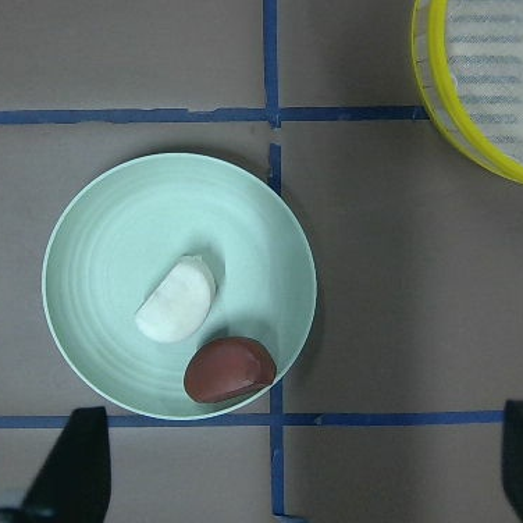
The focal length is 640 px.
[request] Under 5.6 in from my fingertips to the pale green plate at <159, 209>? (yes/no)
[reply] no
